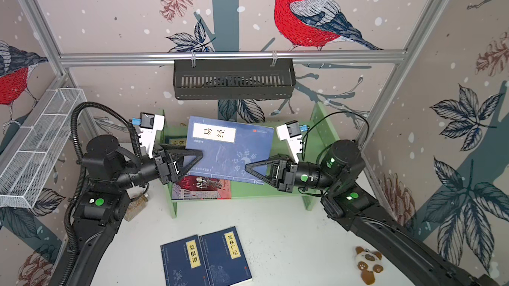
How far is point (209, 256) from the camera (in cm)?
89.4
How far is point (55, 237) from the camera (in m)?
0.95
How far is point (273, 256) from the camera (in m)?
0.90
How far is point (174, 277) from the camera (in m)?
0.85
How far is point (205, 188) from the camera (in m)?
0.92
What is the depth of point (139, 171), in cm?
55.6
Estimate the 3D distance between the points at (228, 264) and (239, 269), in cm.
4.0
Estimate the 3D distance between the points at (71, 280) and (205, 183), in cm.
55.1
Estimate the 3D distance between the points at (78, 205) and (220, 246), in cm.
52.4
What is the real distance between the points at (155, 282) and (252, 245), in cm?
33.4
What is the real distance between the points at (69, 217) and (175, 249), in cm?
47.6
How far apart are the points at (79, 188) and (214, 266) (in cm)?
51.3
